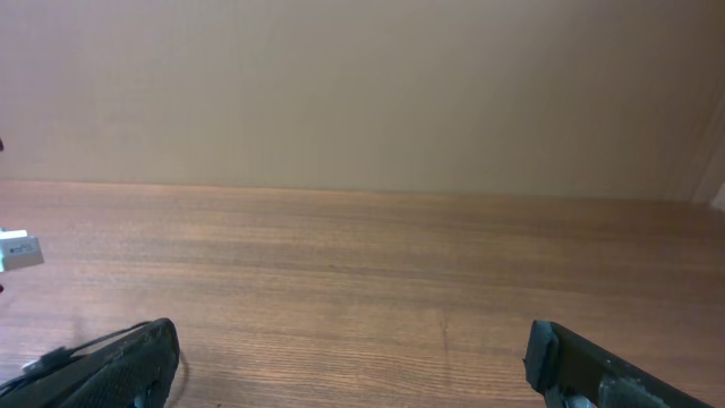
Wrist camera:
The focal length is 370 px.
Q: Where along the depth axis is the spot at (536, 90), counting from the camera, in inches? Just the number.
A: 21.7
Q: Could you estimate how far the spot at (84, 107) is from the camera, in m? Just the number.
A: 0.605
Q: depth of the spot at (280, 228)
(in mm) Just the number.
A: 516
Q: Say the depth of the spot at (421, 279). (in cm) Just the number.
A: 41.7
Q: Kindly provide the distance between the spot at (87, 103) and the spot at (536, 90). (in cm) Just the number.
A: 71.7
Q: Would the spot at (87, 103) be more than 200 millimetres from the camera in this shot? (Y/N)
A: Y
